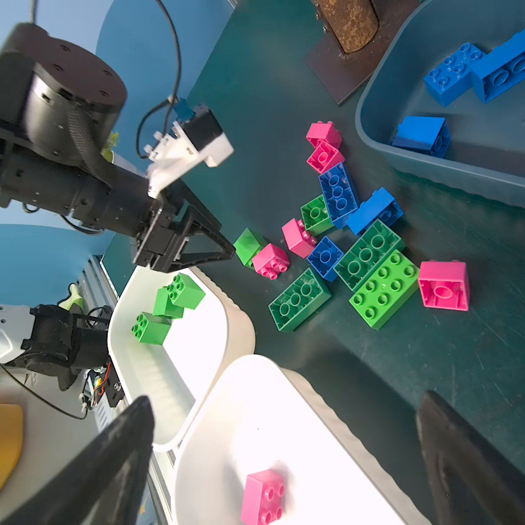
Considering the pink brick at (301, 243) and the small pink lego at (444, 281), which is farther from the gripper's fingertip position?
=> the pink brick
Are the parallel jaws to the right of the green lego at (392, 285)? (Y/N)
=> N
